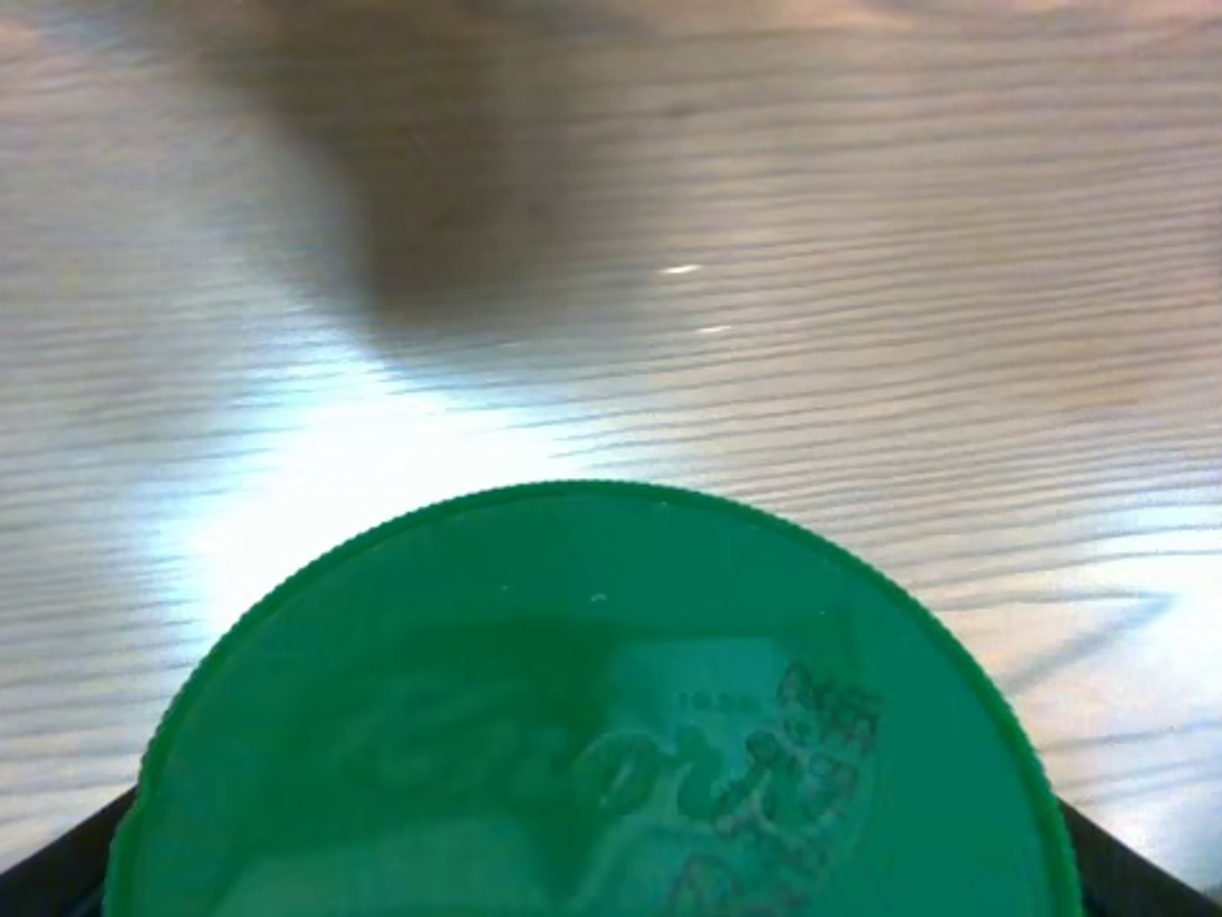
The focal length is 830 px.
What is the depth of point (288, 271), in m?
0.181
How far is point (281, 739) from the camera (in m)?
0.060
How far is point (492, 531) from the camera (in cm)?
6.9
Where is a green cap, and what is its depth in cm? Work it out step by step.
Location: (586, 701)
Opposite edges: (176, 699), (999, 699)
Span in the image = 999 - 176 = 823 px
Actual span ≈ 6.3 cm
Depth = focal length × actual span / span in the image = 830 × 6.3 / 823 = 6.4 cm
